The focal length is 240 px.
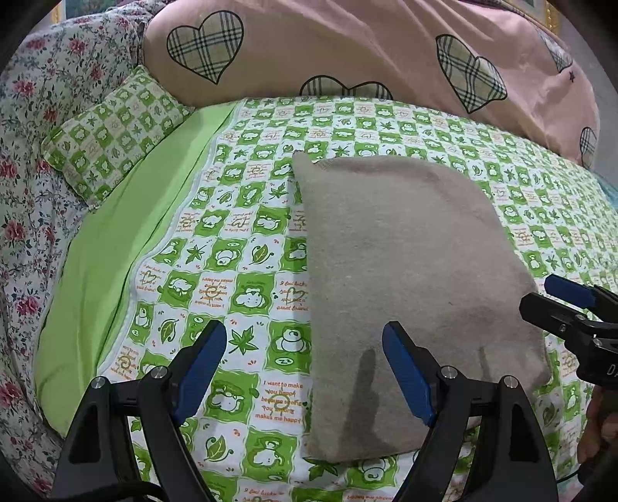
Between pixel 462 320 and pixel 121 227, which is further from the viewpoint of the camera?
pixel 121 227

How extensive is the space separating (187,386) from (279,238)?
205mm

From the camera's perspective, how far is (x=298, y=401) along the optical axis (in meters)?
0.162

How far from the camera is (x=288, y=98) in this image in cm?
43.4

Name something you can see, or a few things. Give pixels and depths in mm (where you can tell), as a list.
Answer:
- beige knitted garment (406, 278): 158 mm
- small green patterned pillow (112, 135)
- green-and-white patterned bedsheet (232, 251): 255 mm
- floral quilt (31, 174)

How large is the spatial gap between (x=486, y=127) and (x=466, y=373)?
55.9 cm

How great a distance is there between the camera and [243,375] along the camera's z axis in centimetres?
17.7

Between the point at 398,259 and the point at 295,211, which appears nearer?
the point at 398,259

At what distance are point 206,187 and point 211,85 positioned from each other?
1.105 feet

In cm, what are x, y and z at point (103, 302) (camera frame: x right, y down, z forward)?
(-24.3, 5.1, 21.0)

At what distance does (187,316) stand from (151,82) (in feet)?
1.899

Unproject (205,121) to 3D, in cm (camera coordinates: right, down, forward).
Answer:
(-22.3, -31.4, 44.0)

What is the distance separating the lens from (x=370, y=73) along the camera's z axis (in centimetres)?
37.1

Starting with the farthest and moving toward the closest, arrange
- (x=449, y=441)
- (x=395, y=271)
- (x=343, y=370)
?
(x=395, y=271)
(x=343, y=370)
(x=449, y=441)

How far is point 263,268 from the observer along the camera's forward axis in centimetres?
23.9

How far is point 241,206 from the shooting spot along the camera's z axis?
0.297 metres

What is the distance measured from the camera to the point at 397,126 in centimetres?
37.6

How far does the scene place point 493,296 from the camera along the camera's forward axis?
0.483 feet
